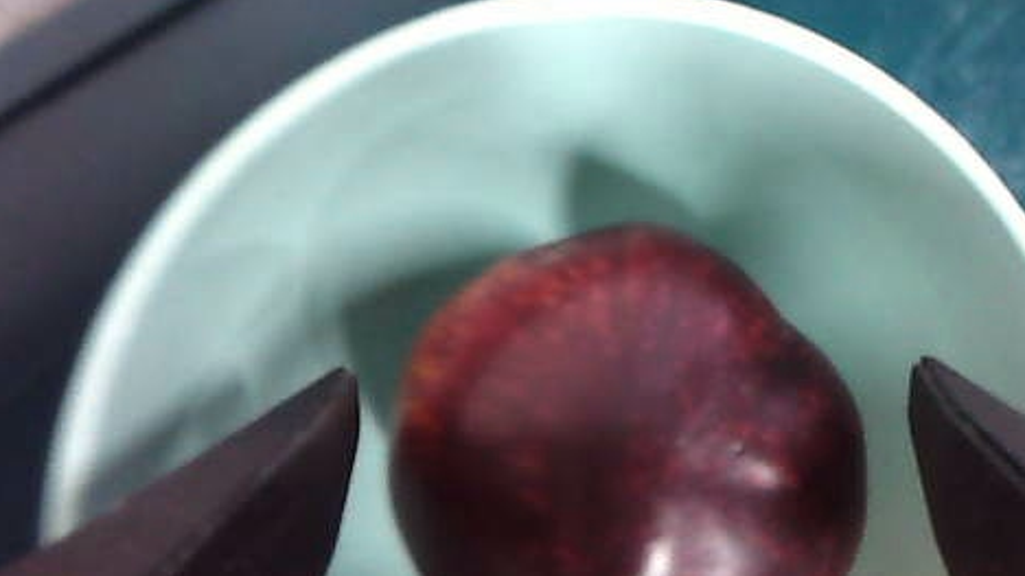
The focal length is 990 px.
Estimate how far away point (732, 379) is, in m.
0.110
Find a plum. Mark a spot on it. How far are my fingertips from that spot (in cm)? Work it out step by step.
Where the fingertips would meet: at (646, 391), depth ~ 12.3 cm
Plum: at (627, 454), depth ~ 10.4 cm
Forward = object depth - fingertip depth = 10.4 - 12.3 = -1.9 cm
Right of the fingertips ~ -0.2 cm
Down from the fingertips ~ 0.2 cm
Distance = sqrt(forward**2 + right**2 + down**2) = sqrt((-1.9)**2 + (-0.2)**2 + 0.2**2) = 1.9 cm
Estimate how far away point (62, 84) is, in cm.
16.6
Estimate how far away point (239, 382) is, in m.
0.138
